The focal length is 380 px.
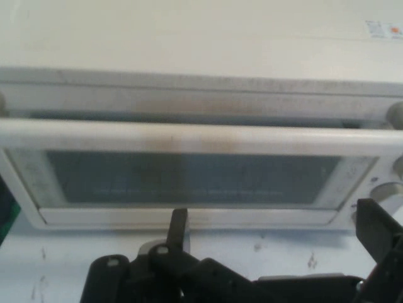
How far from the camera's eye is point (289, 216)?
0.49m

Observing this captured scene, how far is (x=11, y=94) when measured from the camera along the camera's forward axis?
0.32 metres

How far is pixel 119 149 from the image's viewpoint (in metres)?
0.30

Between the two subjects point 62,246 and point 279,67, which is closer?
point 279,67

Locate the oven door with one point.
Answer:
(195, 176)

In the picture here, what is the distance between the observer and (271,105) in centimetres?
33.9

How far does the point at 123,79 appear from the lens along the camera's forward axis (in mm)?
313

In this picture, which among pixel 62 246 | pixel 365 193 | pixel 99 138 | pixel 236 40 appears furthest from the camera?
pixel 62 246

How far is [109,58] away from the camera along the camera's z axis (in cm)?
31.5

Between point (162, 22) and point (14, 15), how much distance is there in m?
0.13

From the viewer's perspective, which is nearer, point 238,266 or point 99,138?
point 99,138

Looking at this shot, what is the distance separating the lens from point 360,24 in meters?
0.37

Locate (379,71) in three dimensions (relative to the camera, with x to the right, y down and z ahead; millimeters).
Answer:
(153, -69, 332)

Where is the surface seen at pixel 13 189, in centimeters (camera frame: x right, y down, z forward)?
(-20.1, 4.1, 41.0)

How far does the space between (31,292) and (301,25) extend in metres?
0.44

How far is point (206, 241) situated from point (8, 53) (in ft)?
1.14

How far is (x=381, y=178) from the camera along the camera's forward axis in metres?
0.41

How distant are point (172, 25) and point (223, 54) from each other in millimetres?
57
